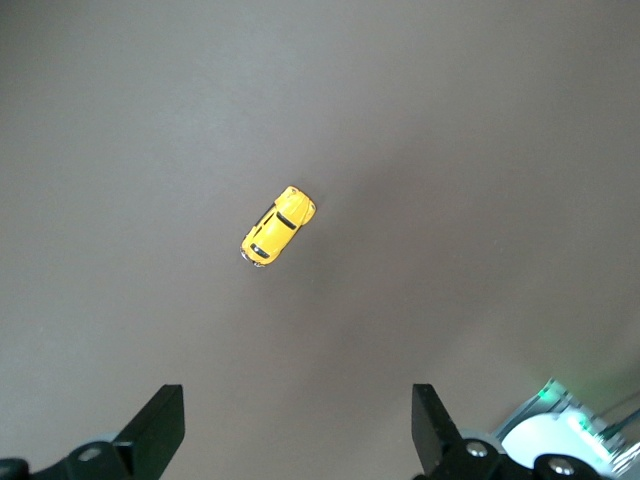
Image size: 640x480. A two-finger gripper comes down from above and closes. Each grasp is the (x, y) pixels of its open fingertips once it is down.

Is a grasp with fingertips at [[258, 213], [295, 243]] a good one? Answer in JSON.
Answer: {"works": true}

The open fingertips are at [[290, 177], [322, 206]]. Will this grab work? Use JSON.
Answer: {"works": false, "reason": "slips"}

